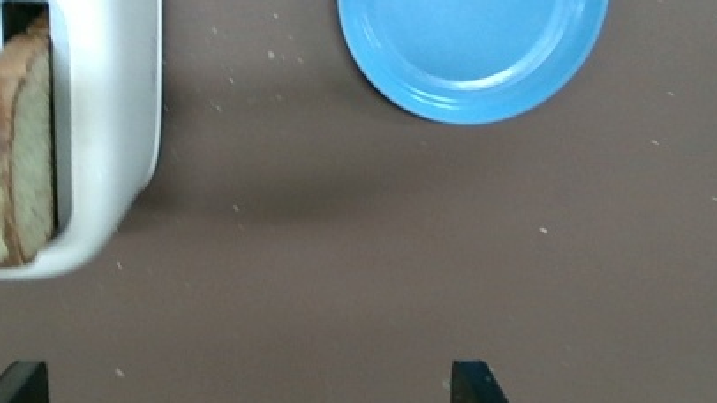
Suppose the picture is rotated 270 degrees counterclockwise. Is the white toaster then in the top or bottom half?
A) bottom B) top

B) top

If the white toaster were slid straight up to the top edge of the photo, would it still be in the left half?
A) yes B) no

A) yes

